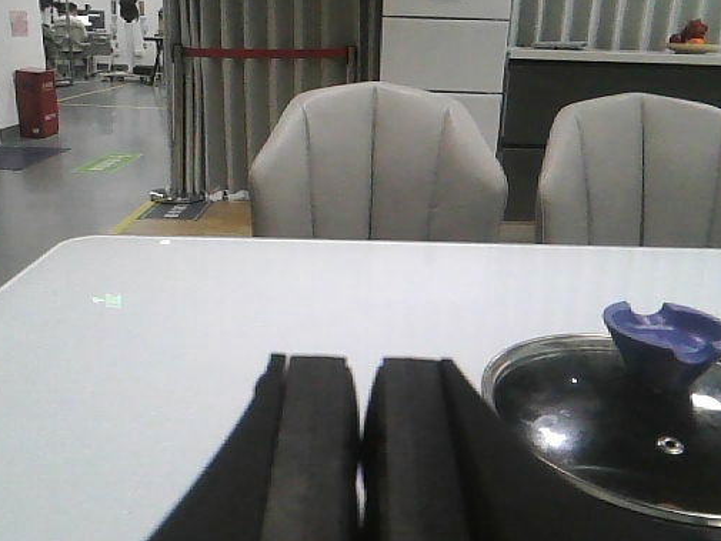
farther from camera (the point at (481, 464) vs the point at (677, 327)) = the point at (677, 327)
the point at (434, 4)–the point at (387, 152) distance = 1.91 m
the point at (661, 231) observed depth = 1.37 m
